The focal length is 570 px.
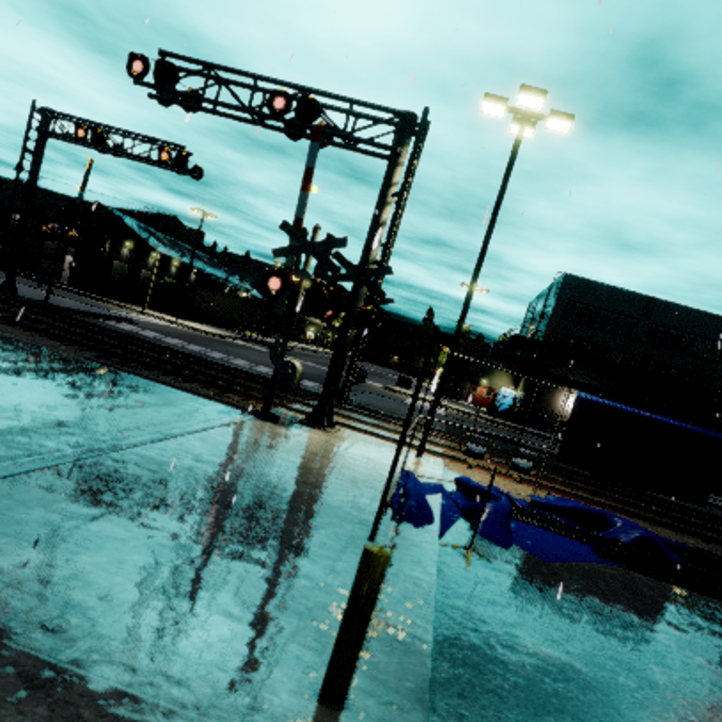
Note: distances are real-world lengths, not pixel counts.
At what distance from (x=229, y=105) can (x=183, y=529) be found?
13.4 metres

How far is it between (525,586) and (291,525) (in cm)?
365

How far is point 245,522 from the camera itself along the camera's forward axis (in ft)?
23.3

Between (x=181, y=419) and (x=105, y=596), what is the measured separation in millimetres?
8967

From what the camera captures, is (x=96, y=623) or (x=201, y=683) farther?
(x=96, y=623)

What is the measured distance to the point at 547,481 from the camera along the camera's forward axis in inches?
730

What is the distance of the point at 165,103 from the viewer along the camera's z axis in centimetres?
1800

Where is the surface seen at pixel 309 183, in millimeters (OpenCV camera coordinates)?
(-1298, -4422, 14985)

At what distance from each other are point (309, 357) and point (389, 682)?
59.2 meters

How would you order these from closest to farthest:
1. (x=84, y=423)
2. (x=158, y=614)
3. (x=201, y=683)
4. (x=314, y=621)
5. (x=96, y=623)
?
(x=201, y=683) < (x=96, y=623) < (x=158, y=614) < (x=314, y=621) < (x=84, y=423)

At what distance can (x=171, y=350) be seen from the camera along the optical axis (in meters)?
25.4

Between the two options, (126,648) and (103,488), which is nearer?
(126,648)

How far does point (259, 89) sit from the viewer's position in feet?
55.9

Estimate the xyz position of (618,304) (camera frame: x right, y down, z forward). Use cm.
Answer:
(2464, -517, 5467)

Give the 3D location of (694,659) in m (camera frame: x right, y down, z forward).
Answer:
(4.48, 4.01, 7.18)

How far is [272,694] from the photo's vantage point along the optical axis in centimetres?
387

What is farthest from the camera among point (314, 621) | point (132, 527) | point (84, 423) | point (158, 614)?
point (84, 423)

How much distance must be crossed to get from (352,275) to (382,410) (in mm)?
11639

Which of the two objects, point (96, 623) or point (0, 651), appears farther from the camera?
point (96, 623)

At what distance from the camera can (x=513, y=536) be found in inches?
419

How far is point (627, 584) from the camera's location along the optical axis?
9789 mm

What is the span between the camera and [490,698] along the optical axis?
192 inches

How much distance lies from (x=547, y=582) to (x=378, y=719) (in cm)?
554
